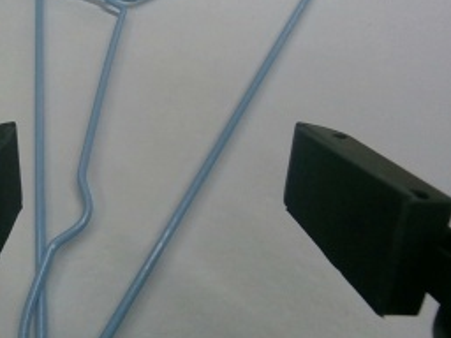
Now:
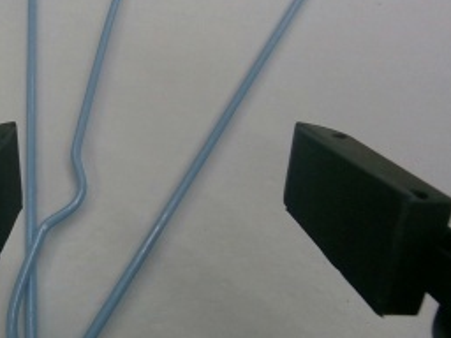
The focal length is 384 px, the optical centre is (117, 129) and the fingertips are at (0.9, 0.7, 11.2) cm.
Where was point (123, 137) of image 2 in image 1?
[126, 158]
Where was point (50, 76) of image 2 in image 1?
[57, 103]
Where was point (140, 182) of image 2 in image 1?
[143, 201]
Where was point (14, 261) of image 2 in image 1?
[25, 279]
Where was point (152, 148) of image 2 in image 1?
[154, 168]
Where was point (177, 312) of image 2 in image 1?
[181, 326]
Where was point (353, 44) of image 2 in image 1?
[346, 64]
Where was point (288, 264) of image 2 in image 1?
[288, 278]
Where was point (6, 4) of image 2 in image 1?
[15, 36]
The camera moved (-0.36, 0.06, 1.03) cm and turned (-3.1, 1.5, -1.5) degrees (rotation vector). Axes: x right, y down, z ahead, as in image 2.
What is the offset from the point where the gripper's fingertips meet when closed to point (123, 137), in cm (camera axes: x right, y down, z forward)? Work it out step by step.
Match in image 1: (126, 158)
Lens distortion: small
Corrected for the turn = (126, 158) rotated by (3.1, -1.5, 1.5) degrees = (115, 137)
Disparity in x = 115 - 123 = -8 px, too small to triangulate
Depth by eye ≈ 18.9 cm
Right of the camera = (x - centre x) × depth / focal length = (123 - 117) × 18.9 / 384 = 0.3 cm
Down from the camera = (y - centre y) × depth / focal length = (137 - 129) × 18.9 / 384 = 0.4 cm
From the fingertips = (right, down, depth) - fingertips = (0.3, 0.4, 18.9) - (0.9, 0.7, 11.2) = (-0.6, -0.3, 7.7) cm
Between the fingers? no
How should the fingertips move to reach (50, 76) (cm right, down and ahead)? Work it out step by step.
Match in image 1: (57, 103)
Lens distortion: small
Corrected for the turn = (57, 103) rotated by (3.1, -1.5, 1.5) degrees = (47, 80)
Disparity in y = 80 - 76 = 4 px, too small to triangulate
Depth by eye ≈ 21.2 cm
Right of the camera = (x - centre x) × depth / focal length = (50 - 117) × 21.2 / 384 = -3.7 cm
Down from the camera = (y - centre y) × depth / focal length = (76 - 129) × 21.2 / 384 = -2.9 cm
From the fingertips = (right, down, depth) - fingertips = (-3.7, -2.9, 21.2) - (0.9, 0.7, 11.2) = (-4.6, -3.6, 10.0) cm
Between the fingers? no
